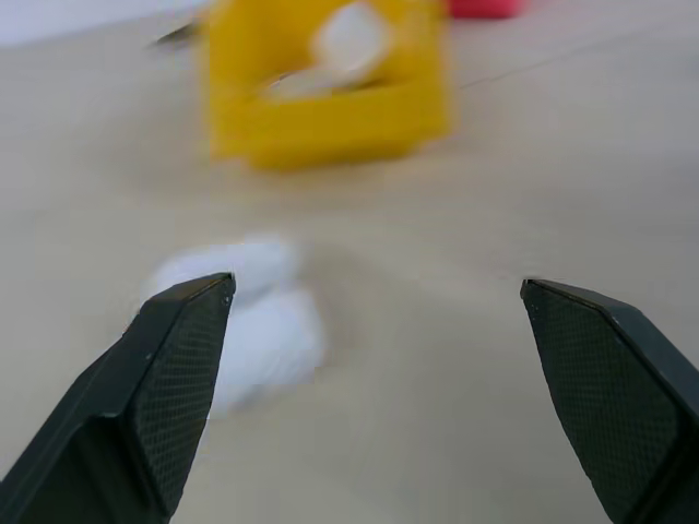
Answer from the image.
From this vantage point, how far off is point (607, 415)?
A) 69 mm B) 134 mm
A
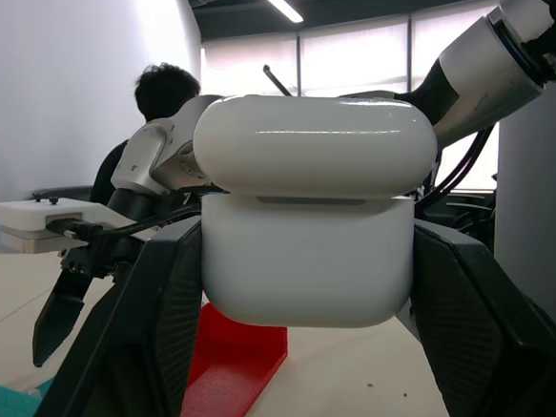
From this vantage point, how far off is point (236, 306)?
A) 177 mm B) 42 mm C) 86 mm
C
